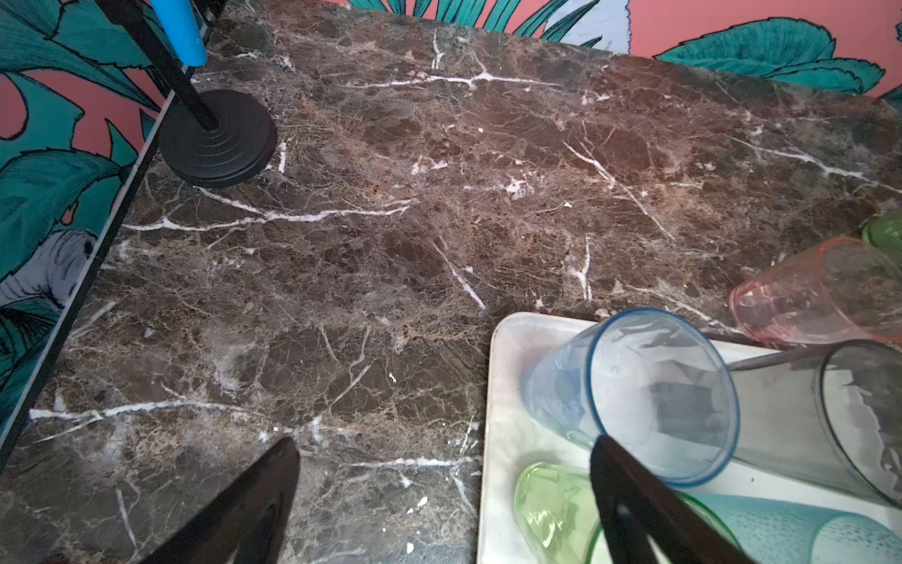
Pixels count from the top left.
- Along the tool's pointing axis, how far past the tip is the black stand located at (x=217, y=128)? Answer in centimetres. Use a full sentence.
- The remaining forward travel before the fingers are even with the black stand located at (x=217, y=128) is 29.7 cm.
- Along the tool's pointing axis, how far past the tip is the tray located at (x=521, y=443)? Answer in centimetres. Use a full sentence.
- The remaining forward travel before the fingers are even with the tray located at (x=521, y=443) is 12.3 cm.
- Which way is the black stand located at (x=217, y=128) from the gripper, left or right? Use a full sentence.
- To center on the black stand located at (x=217, y=128), the arm must translate left.
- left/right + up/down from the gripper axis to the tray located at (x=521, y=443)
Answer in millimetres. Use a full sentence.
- To line the gripper up with the tray located at (x=521, y=443) in its own frame, it should move 69 mm to the right and 162 mm down.
